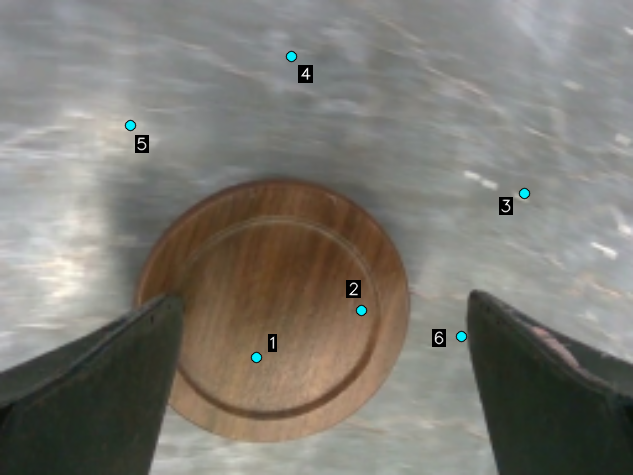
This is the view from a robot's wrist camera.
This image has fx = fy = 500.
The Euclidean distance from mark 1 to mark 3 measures 110 mm.
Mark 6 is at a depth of 184 mm.
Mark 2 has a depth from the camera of 158 mm.
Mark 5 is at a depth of 146 mm.
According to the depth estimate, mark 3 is 176 mm from the camera.
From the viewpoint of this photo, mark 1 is 154 mm away.
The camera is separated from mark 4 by 151 mm.
